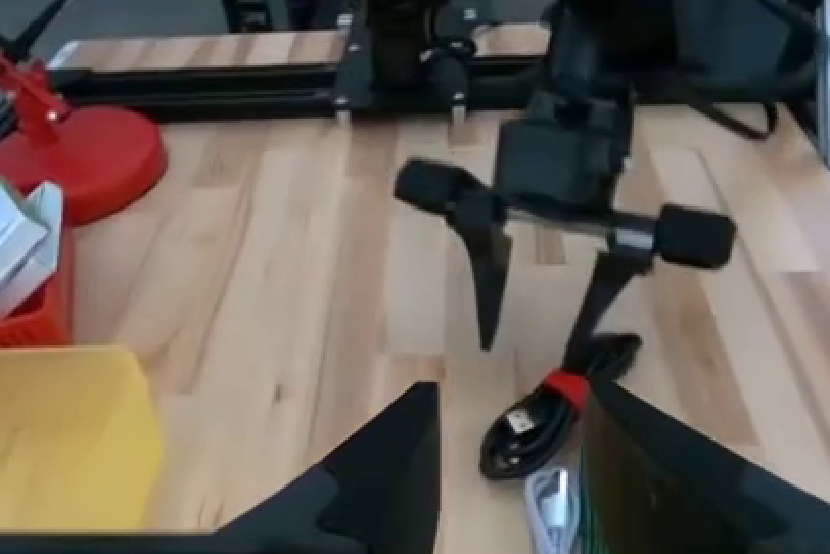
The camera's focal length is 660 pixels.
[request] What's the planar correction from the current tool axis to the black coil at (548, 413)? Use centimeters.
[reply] Move the gripper 3.9 centimeters right and 13.0 centimeters down.
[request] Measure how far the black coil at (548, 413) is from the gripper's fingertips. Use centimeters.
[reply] Distance from the fingertips to the black coil at (548, 413): 26.3 centimeters.
